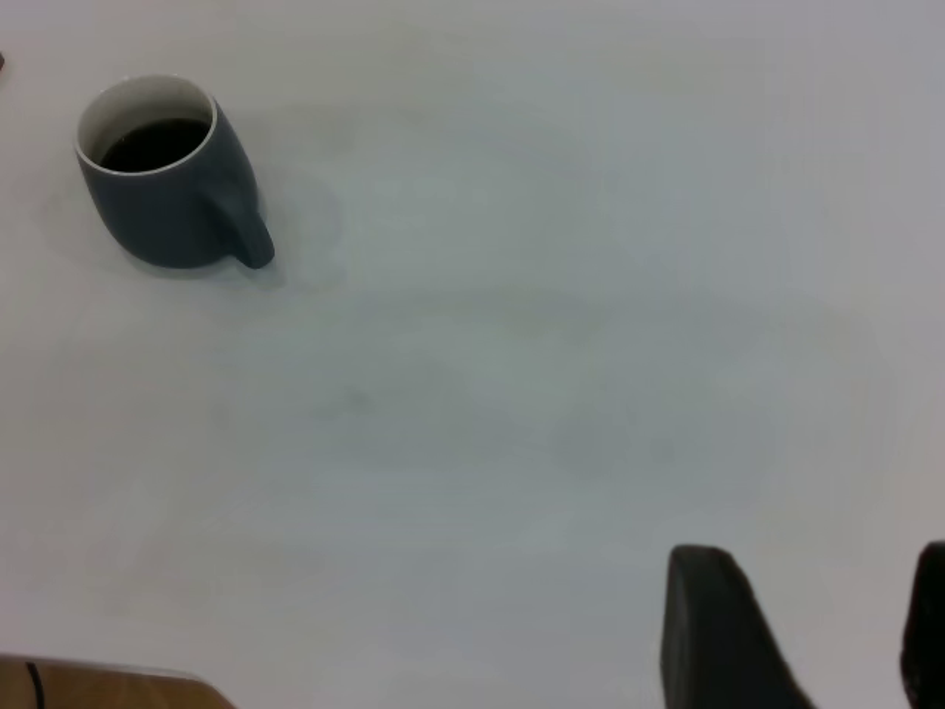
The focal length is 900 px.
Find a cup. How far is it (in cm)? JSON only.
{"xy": [185, 213], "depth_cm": 52.8}
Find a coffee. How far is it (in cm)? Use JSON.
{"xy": [152, 146], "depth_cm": 54.5}
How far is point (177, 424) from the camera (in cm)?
52.4
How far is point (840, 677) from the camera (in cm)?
45.5
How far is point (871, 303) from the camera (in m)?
0.56
